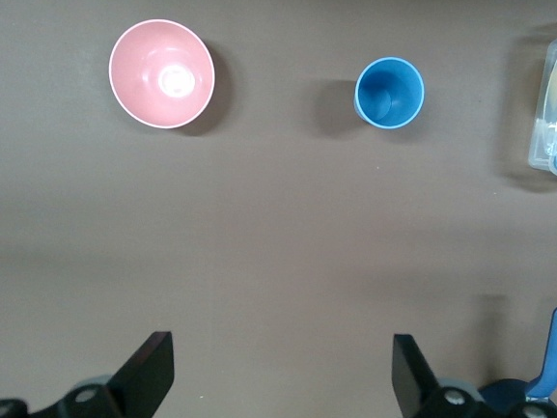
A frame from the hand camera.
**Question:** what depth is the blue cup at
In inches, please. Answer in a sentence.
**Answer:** Seen from the camera, the blue cup lies at a depth of 21.4 in.

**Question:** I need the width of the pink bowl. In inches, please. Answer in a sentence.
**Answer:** Width-wise, the pink bowl comes in at 5.2 in.

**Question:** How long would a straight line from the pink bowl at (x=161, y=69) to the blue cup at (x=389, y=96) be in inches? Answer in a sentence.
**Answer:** Going straight from the pink bowl at (x=161, y=69) to the blue cup at (x=389, y=96) covers 12.8 in.

